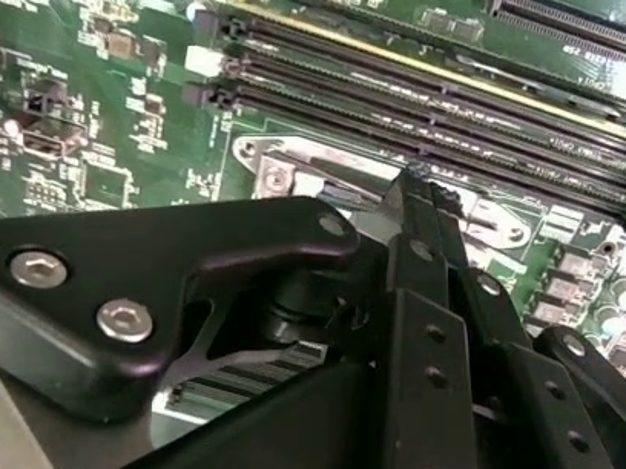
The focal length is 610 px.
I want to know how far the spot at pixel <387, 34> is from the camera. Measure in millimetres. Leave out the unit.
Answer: 177
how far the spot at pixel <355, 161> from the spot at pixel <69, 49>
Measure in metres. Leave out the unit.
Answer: 0.095
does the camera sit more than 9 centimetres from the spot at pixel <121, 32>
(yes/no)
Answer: Yes
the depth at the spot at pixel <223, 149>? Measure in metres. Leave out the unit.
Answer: 0.205
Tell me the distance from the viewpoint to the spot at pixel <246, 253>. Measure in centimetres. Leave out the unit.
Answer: 9.5
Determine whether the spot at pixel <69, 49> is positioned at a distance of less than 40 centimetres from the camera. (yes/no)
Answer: Yes
